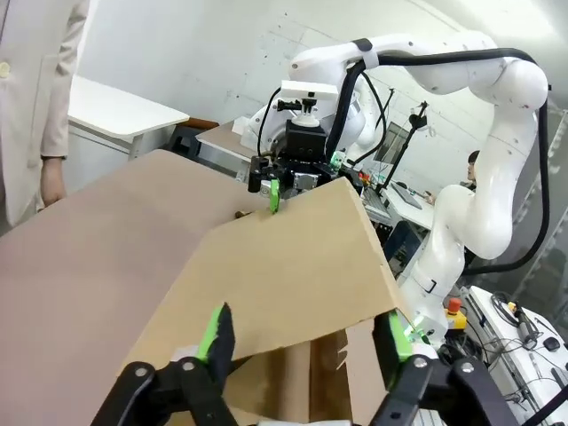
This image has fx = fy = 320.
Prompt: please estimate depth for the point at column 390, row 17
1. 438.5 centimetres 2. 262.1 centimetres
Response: 2. 262.1 centimetres

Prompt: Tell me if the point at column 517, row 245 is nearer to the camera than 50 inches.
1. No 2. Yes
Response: 1. No

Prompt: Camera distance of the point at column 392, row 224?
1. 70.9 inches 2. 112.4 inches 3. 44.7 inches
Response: 1. 70.9 inches

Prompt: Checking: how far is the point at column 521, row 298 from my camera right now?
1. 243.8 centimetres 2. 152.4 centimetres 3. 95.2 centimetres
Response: 1. 243.8 centimetres

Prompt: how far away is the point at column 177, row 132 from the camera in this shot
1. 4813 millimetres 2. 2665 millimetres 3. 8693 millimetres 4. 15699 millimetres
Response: 2. 2665 millimetres

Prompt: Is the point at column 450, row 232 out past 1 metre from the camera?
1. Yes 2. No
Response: 2. No

